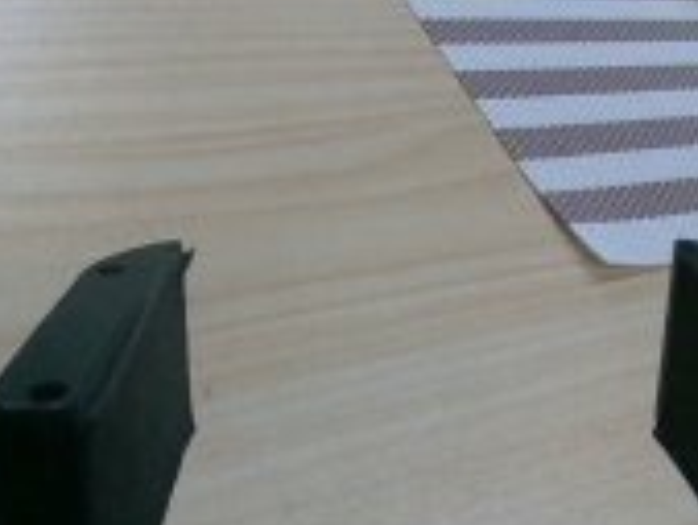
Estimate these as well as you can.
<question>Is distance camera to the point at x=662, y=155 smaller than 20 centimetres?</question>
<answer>no</answer>
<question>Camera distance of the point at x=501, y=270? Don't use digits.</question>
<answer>nineteen centimetres</answer>
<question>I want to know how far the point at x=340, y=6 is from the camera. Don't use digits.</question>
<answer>twenty-four centimetres</answer>
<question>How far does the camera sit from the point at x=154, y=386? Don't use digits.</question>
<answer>nine centimetres</answer>
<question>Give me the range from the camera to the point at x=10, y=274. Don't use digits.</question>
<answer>sixteen centimetres</answer>
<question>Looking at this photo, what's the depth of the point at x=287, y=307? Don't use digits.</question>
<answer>seventeen centimetres</answer>
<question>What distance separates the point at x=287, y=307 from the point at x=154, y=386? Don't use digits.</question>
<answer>eight centimetres</answer>
